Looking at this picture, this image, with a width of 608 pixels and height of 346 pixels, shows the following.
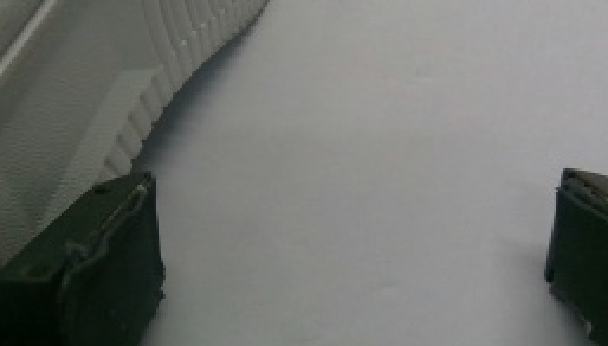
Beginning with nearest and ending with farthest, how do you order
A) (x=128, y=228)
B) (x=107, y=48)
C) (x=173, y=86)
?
(x=128, y=228), (x=107, y=48), (x=173, y=86)

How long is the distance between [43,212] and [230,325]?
40mm

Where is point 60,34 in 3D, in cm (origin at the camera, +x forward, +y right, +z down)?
(8.4, -4.0, -2.3)

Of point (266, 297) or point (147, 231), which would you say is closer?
point (147, 231)

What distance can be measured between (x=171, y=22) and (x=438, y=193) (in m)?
0.071

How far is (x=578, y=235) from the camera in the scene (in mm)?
81

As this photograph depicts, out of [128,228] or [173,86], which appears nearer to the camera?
[128,228]

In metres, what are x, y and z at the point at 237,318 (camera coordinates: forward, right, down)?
(0.102, -0.013, 0.029)

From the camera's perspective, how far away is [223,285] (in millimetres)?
106

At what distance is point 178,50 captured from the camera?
12.1cm

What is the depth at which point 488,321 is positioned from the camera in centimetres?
9.8

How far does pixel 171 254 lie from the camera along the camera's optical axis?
0.366 feet

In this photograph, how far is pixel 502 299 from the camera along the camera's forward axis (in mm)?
100

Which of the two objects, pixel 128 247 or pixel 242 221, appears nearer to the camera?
pixel 128 247

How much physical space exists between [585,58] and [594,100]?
0.017 meters

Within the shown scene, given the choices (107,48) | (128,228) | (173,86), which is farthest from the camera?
(173,86)

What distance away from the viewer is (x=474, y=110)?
13.2cm

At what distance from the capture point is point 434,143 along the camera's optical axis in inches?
4.96

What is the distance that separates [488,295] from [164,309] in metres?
0.065

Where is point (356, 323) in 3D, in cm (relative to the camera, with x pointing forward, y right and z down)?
(9.9, 1.0, 2.9)

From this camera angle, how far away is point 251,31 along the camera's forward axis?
0.159 meters

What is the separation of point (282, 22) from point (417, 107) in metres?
0.054
